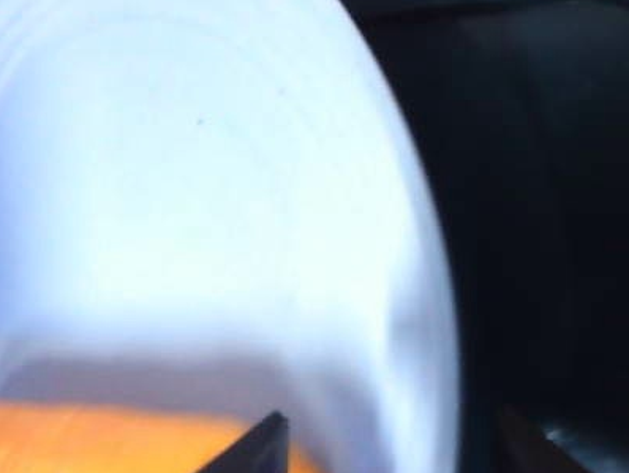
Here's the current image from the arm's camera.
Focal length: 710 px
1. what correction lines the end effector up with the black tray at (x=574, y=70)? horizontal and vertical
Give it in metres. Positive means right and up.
[0.031, 0.058]
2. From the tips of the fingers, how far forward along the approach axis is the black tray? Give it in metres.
0.023
